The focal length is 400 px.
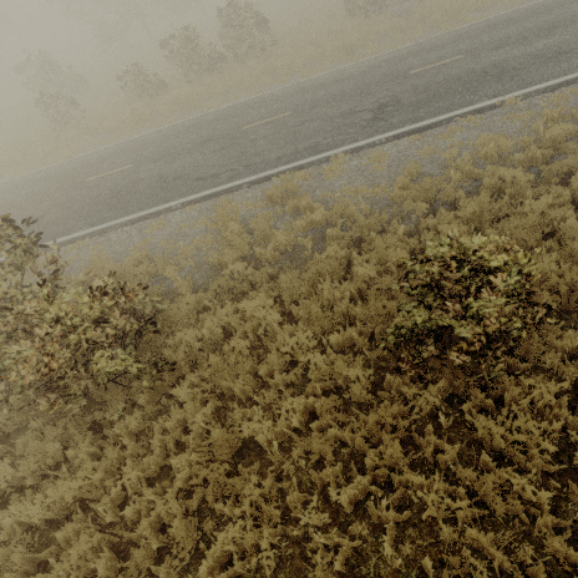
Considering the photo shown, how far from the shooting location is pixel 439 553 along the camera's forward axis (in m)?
4.23

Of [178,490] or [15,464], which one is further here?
[15,464]

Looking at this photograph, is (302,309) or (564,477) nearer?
(564,477)

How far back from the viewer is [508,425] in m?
4.49

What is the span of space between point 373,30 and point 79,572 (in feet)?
70.7

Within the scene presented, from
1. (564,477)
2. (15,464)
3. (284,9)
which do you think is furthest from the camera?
(284,9)

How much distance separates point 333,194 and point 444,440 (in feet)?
20.1

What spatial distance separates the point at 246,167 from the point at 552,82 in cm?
834

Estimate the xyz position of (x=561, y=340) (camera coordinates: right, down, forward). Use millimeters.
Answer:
(3654, 686, 5349)

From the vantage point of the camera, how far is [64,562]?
16.2 ft

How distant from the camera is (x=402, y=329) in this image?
4.81 metres

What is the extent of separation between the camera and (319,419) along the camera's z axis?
18.6ft

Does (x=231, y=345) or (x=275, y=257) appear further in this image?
(x=275, y=257)

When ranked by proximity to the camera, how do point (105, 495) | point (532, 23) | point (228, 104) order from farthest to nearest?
point (228, 104), point (532, 23), point (105, 495)

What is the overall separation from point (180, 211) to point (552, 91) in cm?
1021

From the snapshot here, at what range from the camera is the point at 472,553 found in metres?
4.15

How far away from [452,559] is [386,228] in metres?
5.58

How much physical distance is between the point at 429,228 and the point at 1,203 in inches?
601

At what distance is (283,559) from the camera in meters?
4.59

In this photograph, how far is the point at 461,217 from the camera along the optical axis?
761cm

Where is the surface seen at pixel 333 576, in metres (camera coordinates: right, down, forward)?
(0.47, 3.07, 4.35)

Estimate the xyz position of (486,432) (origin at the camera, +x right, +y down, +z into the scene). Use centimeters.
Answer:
(222, 161, 451)
